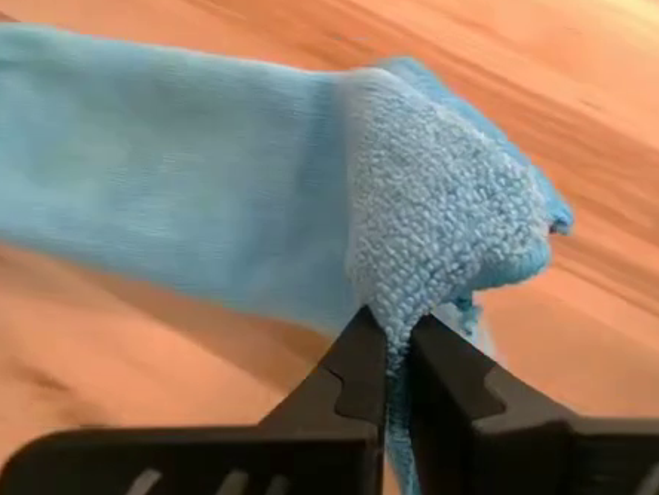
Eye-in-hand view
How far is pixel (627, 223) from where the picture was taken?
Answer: It's about 0.196 m away.
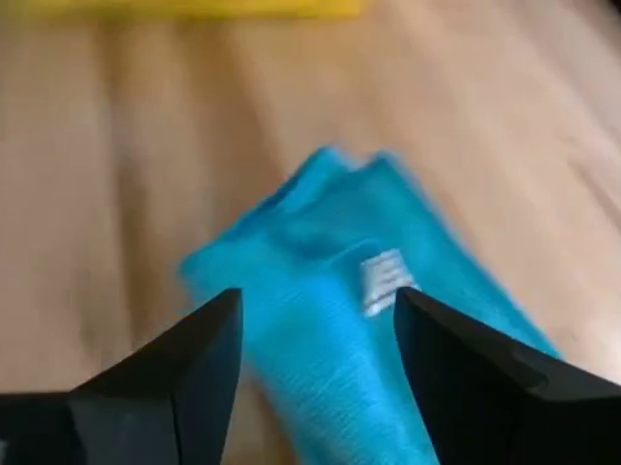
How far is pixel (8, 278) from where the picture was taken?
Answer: It's about 0.167 m away.
